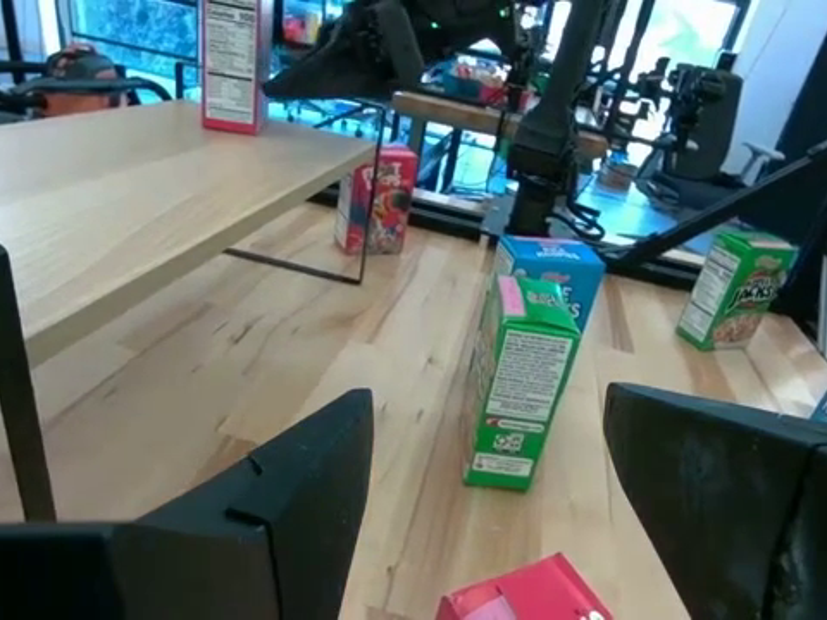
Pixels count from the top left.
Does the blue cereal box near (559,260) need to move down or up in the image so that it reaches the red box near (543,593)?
down
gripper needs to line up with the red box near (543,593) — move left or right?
right
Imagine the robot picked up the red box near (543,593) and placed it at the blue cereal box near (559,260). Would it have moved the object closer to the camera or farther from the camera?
farther
